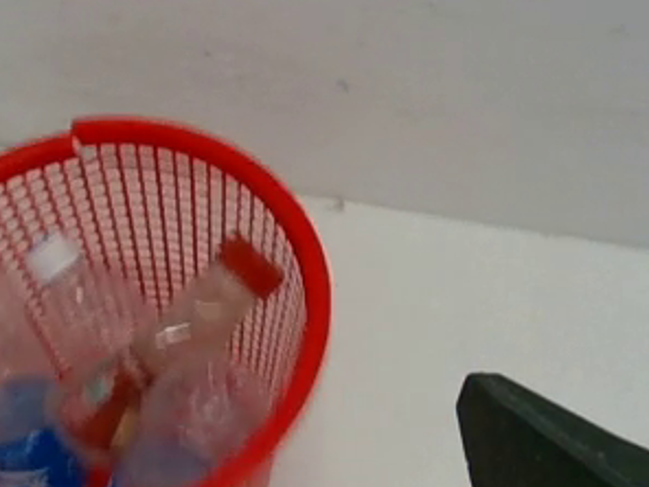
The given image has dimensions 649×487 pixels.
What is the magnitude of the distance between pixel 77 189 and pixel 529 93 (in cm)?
31.0

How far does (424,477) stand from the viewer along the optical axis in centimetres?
60.3

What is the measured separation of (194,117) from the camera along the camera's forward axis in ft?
2.251

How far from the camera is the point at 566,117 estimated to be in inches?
24.39

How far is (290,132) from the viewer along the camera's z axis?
0.681 m

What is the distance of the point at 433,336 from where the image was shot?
26.21 inches

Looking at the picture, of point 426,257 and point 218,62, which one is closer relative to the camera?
point 218,62

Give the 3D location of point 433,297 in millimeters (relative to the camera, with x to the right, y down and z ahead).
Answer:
(82, 42, 685)

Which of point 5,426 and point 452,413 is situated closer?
point 5,426

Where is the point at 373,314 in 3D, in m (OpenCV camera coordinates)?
(0.036, 0.055, 0.675)

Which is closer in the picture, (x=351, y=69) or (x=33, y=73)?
(x=351, y=69)

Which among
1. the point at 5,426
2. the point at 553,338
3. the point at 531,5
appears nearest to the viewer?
the point at 5,426

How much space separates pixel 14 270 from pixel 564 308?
0.411 metres

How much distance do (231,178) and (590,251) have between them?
34.9 centimetres

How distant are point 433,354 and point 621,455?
555 mm

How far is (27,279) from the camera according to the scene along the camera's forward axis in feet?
1.644

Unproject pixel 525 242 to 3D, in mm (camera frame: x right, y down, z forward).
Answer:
(158, -1, 717)

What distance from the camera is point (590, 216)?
2.297 feet

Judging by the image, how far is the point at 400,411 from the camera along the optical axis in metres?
0.630

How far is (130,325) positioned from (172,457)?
98 mm

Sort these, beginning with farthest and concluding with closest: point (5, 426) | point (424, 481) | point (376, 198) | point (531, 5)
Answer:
point (376, 198) > point (424, 481) > point (531, 5) > point (5, 426)

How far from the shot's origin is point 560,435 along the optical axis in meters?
0.114

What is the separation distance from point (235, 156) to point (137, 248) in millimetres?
111
